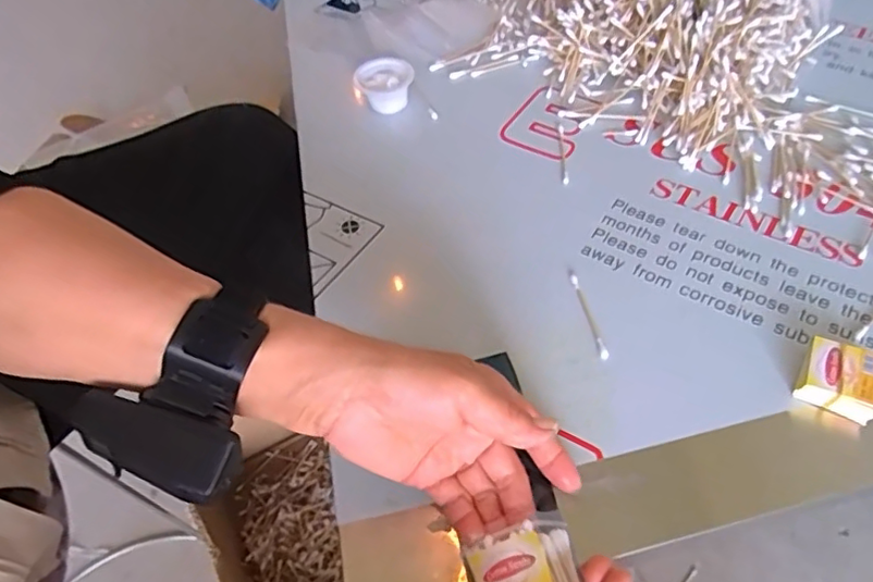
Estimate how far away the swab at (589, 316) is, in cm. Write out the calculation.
Opposite edges: (569, 269), (605, 361)
Real size ≈ 7.0 cm
Size in the image = √((605 - 569)² + (361 - 269)²) = 99 px
Focal length ≈ 610 px
Depth = focal length · real size / size in the image = 610 · 7.0 / 99 = 43.1 cm
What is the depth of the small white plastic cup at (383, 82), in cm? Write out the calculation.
Opposite edges: (353, 80), (413, 80)
Real size ≈ 5.6 cm
Size in the image = 413 - 353 = 60 px
Depth = focal length · real size / size in the image = 610 · 5.6 / 60 = 56.9 cm
